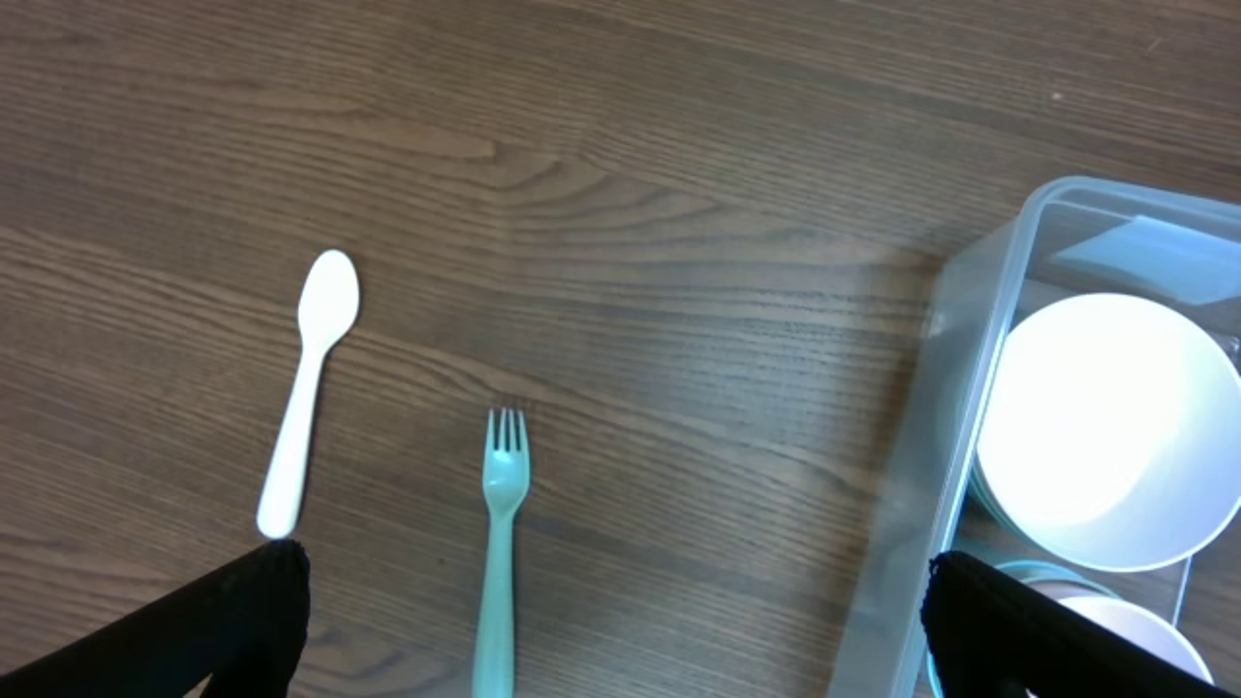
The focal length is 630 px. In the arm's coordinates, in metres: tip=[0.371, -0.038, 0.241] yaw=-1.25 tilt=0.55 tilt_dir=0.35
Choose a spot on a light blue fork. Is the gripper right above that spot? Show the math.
Light blue fork: at (507, 454)
Spot straight below the gripper: (628, 457)
Offset right in the image ~ -0.065 m
Offset up in the image ~ 0.001 m
Image right, in the arm's axes = (cos(yaw), sin(yaw)) = (cos(-1.25), sin(-1.25)) = (0.315, -0.949)
Image up, in the arm's axes = (-sin(yaw), cos(yaw)) = (0.949, 0.315)
Move = offset right * image right + offset up * image up = -0.065 * (0.315, -0.949) + 0.001 * (0.949, 0.315) = (-0.020, 0.062) m
Target = tip + move = (0.371, -0.038) + (-0.020, 0.062) = (0.351, 0.024) m
Length of the move = sqrt((-0.020)**2 + 0.062**2) = 0.065 m
Lined up (within 0.02 m)? 0.065 >= 0.02, so no
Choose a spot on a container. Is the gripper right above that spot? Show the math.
Container: at (1106, 235)
Spot straight below the gripper: (628, 457)
Offset right in the image ~ 0.210 m
Offset up in the image ~ 0.104 m
Image right, in the arm's axes = (cos(yaw), sin(yaw)) = (cos(-1.25), sin(-1.25)) = (0.315, -0.949)
Image up, in the arm's axes = (-sin(yaw), cos(yaw)) = (0.949, 0.315)
Move = offset right * image right + offset up * image up = 0.210 * (0.315, -0.949) + 0.104 * (0.949, 0.315) = (0.165, -0.167) m
Target = tip + move = (0.371, -0.038) + (0.165, -0.167) = (0.536, -0.205) m
Length of the move = sqrt(0.165**2 + (-0.167)**2) = 0.235 m
Lined up (within 0.02 m)? 0.235 >= 0.02, so no
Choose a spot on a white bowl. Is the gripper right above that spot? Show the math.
White bowl: at (1110, 443)
Spot straight below the gripper: (628, 457)
Offset right in the image ~ 0.238 m
Offset up in the image ~ 0.012 m
Image right, in the arm's axes = (cos(yaw), sin(yaw)) = (cos(-1.25), sin(-1.25)) = (0.315, -0.949)
Image up, in the arm's axes = (-sin(yaw), cos(yaw)) = (0.949, 0.315)
Move = offset right * image right + offset up * image up = 0.238 * (0.315, -0.949) + 0.012 * (0.949, 0.315) = (0.086, -0.222) m
Target = tip + move = (0.371, -0.038) + (0.086, -0.222) = (0.457, -0.260) m
Length of the move = sqrt(0.086**2 + (-0.222)**2) = 0.238 m
Lined up (within 0.02 m)? 0.238 >= 0.02, so no
